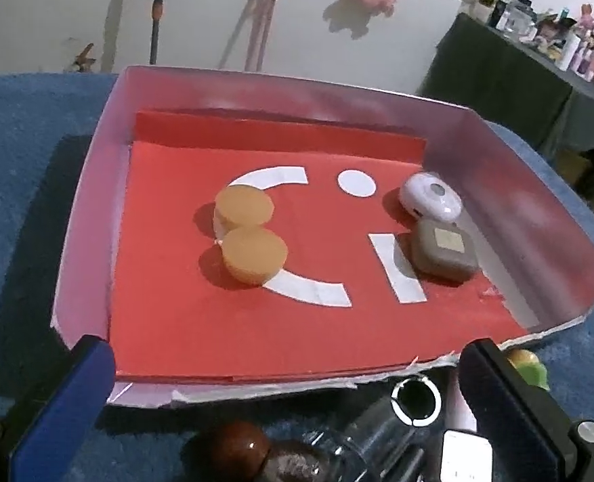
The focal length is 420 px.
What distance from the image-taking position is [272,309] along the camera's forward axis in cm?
22.9

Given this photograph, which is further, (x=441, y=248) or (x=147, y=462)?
(x=441, y=248)

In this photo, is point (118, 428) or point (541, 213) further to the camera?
point (541, 213)

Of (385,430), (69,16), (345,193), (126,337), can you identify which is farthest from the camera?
(69,16)

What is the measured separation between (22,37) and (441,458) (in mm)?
1696

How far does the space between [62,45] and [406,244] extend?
1512 mm

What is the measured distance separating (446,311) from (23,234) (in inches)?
10.80

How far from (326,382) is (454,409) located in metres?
0.08

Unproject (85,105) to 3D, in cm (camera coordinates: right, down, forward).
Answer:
(-19.7, -12.5, 33.9)

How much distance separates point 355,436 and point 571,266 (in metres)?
0.22

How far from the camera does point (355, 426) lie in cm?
16.0

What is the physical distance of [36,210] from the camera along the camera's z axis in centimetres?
23.6

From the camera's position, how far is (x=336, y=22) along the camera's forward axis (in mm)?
1400

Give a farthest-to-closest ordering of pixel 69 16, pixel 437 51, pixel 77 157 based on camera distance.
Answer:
pixel 437 51
pixel 69 16
pixel 77 157

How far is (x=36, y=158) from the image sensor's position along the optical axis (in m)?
0.27

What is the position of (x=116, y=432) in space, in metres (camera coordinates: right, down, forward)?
(-0.079, 0.086, 0.160)

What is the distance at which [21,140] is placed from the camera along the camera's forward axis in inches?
11.08

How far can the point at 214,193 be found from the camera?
0.954 feet

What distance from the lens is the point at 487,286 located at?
285 mm

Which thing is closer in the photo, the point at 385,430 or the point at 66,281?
the point at 66,281

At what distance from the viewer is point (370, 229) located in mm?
307

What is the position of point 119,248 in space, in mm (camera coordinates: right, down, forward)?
(-104, 5, 231)

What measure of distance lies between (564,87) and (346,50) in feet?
2.73
